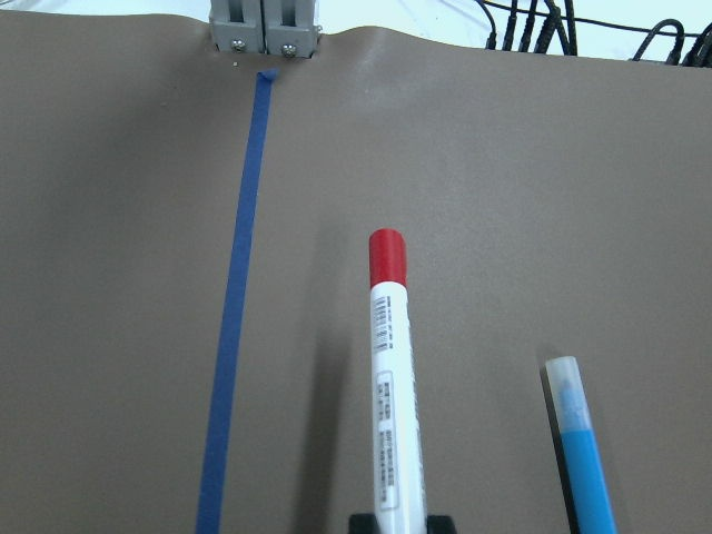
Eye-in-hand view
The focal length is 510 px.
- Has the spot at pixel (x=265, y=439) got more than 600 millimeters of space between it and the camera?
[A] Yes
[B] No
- [B] No
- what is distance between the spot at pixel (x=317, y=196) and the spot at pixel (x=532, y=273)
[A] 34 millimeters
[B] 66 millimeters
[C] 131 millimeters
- [C] 131 millimeters
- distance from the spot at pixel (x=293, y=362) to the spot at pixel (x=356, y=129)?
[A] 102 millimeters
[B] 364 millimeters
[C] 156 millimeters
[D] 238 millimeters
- [C] 156 millimeters
